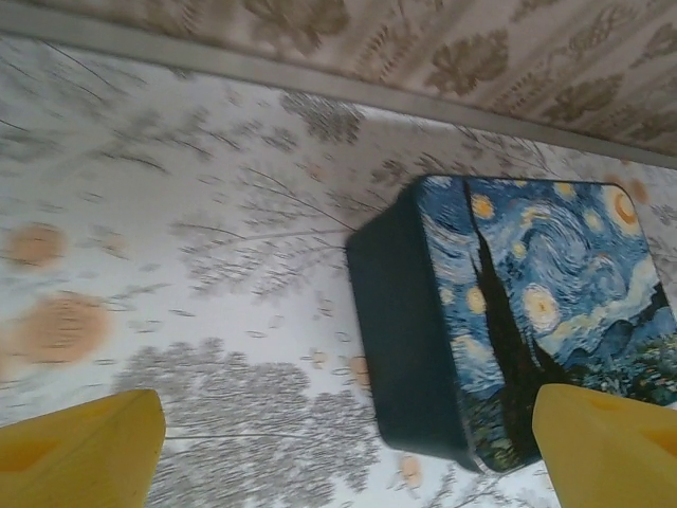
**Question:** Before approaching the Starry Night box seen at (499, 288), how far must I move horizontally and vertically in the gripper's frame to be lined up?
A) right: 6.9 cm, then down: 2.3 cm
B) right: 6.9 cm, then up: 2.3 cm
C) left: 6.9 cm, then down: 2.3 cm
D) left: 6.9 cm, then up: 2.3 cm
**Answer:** A

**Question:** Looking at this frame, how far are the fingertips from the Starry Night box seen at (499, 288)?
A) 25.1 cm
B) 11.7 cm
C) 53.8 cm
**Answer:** B

